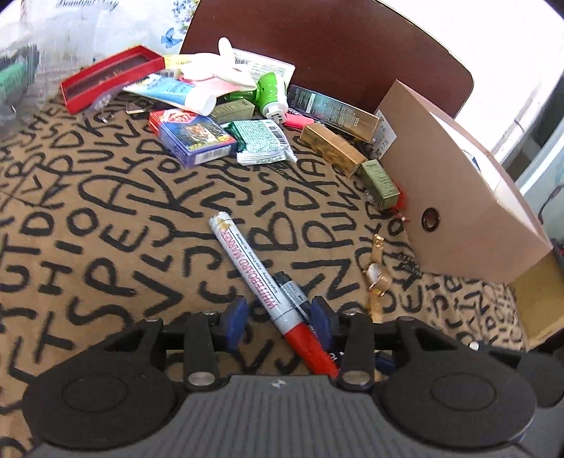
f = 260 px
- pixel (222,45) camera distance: 30.0 cm
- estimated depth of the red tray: 24.8 cm
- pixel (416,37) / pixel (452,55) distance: 7.8 cm
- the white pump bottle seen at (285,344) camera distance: white pump bottle not found
